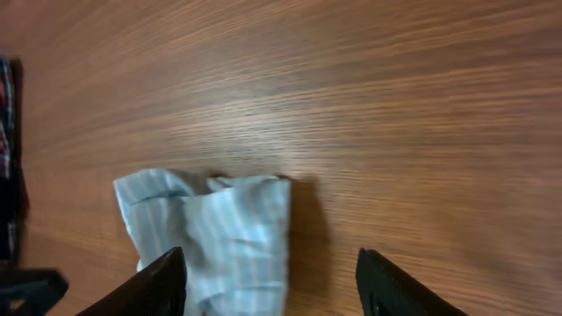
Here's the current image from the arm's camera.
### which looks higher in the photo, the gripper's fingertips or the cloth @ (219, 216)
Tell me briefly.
In the photo, the cloth @ (219, 216) appears higher than the gripper's fingertips.

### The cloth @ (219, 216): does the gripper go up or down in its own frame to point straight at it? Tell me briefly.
You'd move down.

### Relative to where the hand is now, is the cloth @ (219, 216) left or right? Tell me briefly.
Easy: left.

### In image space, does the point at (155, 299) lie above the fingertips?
No.

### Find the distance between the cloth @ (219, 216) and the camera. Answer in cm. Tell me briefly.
Around 17.3 cm.

